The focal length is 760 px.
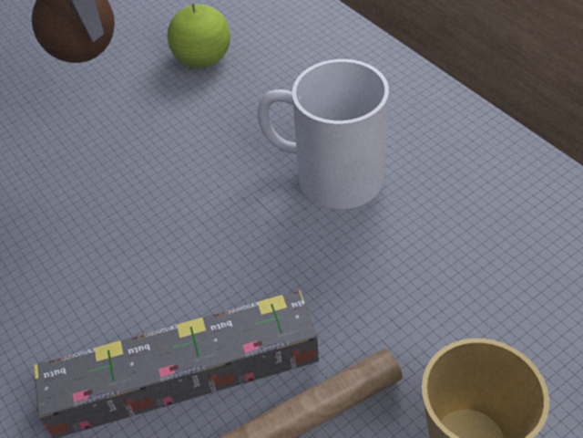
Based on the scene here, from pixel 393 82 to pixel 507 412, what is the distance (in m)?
0.364

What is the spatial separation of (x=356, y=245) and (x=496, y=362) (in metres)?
0.176

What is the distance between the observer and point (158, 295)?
2.010 feet

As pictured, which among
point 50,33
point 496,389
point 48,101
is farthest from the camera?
point 48,101

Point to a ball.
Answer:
(69,31)

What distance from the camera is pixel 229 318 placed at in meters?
0.550

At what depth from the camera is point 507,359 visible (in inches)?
19.10

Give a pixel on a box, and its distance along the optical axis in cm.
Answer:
(174,364), 52.9 cm

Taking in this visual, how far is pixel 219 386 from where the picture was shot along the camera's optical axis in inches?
21.67

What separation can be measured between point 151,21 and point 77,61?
24.9cm

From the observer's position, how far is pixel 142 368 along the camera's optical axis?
0.529 metres

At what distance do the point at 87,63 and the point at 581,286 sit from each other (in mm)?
537

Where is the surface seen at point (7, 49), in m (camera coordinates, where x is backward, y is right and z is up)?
(-0.833, -0.316, 0.188)

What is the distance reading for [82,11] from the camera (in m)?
0.563

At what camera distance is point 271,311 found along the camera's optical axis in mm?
552

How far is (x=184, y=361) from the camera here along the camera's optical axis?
530 mm

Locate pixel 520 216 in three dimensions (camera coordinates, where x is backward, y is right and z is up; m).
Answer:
(-0.642, 0.190, 0.002)

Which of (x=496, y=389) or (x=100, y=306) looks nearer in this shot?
(x=496, y=389)

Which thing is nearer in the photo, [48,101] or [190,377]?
[190,377]

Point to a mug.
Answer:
[335, 147]
